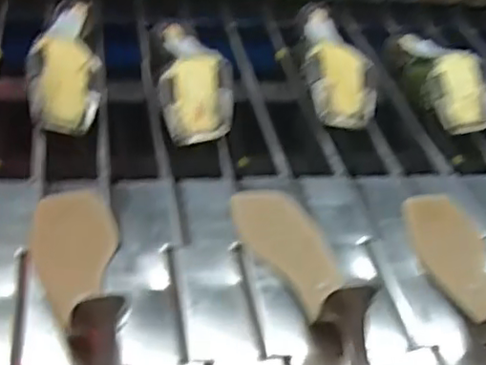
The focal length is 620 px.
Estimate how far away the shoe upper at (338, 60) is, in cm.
78.3
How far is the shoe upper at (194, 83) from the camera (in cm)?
72.1
